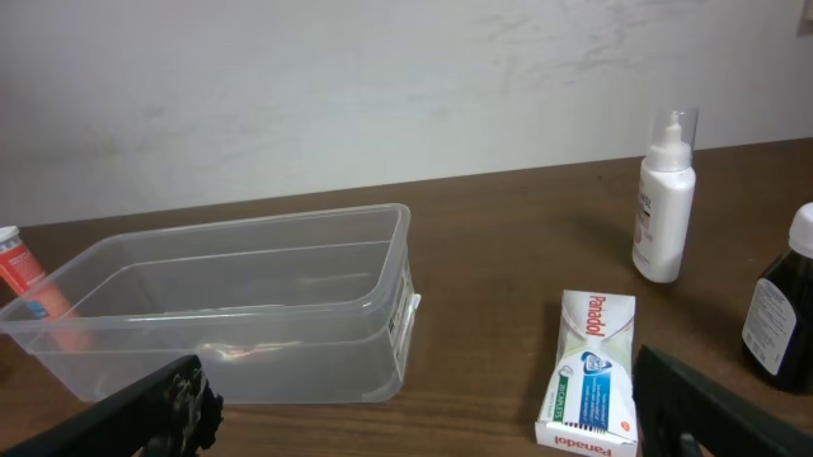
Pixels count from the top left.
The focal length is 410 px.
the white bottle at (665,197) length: 14 cm
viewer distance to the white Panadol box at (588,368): 25 cm
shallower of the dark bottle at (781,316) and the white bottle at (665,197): the dark bottle
